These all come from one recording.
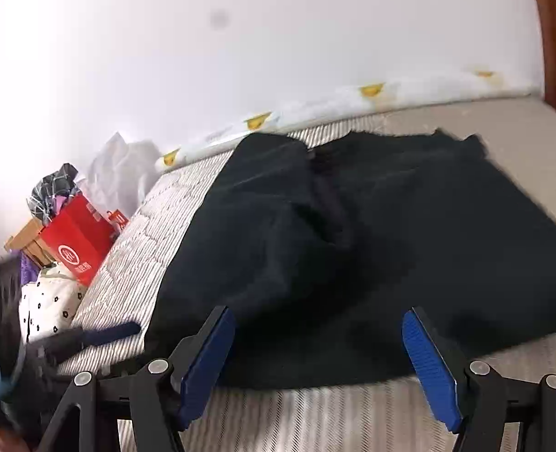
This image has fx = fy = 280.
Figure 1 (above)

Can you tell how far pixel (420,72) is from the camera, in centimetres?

Around 45.1 centimeters.

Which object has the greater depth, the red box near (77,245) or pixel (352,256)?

The red box near (77,245).

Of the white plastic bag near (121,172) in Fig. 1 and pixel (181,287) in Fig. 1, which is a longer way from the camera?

The white plastic bag near (121,172) in Fig. 1.

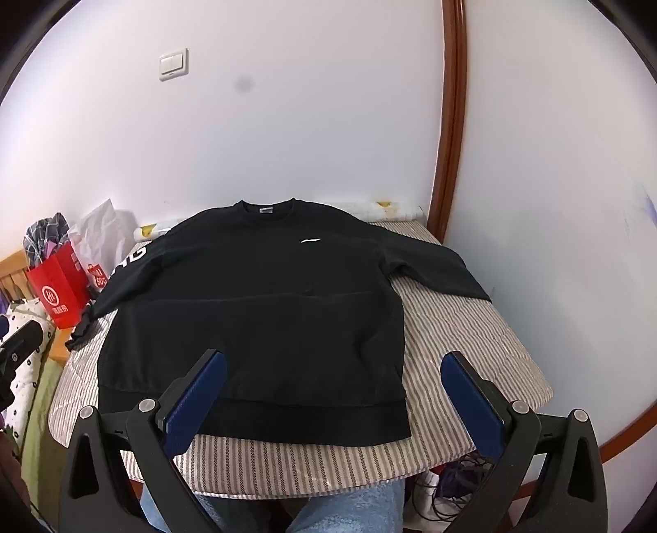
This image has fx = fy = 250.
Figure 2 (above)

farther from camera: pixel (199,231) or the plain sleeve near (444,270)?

Pixel (199,231).

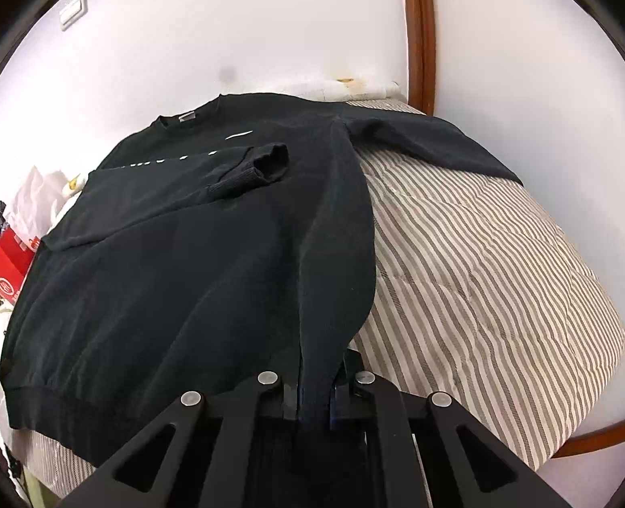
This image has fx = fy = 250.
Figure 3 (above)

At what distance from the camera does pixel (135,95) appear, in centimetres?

Around 38.7 centimeters.

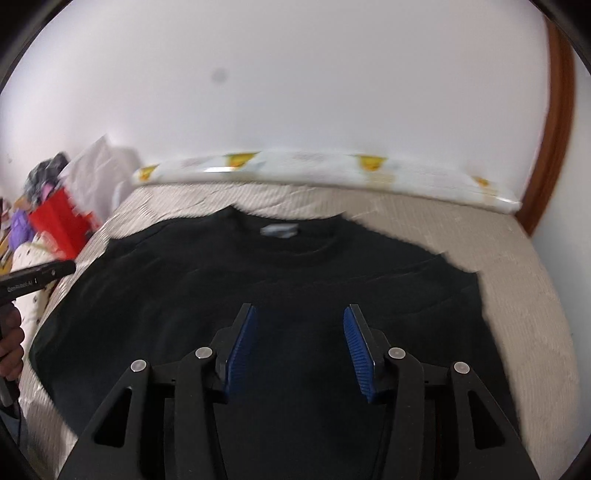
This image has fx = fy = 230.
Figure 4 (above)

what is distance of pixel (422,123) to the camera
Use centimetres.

Around 31.9 centimeters.

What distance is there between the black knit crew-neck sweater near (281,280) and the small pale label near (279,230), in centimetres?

Around 8.0 centimeters.

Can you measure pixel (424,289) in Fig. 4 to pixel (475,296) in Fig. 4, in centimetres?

Around 6.3 centimeters.

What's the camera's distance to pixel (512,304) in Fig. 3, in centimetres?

Around 13.6 centimeters.

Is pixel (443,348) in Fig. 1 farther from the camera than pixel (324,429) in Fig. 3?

No.

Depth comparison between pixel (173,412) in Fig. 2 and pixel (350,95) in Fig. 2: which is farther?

Pixel (350,95) in Fig. 2.

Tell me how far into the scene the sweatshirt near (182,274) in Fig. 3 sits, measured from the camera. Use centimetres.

Around 16.8 centimeters.

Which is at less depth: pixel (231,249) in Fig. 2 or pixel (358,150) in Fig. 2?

Pixel (231,249) in Fig. 2.

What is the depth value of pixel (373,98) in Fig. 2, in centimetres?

Around 58.1 centimeters.

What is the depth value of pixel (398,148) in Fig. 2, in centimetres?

Around 67.8 centimeters.

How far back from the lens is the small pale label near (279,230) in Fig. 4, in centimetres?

Around 29.1 centimeters.

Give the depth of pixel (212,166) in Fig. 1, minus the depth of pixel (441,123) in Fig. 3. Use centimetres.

30.5 centimeters.

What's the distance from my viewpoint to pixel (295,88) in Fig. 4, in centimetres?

Around 32.2 centimeters.

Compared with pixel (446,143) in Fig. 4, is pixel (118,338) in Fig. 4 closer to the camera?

Yes.

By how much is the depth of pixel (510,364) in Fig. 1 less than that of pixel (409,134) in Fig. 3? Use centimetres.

13.8 centimeters.

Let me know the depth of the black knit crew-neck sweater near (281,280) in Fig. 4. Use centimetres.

Around 23.4 centimeters.

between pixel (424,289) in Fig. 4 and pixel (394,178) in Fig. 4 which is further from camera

Pixel (394,178) in Fig. 4.

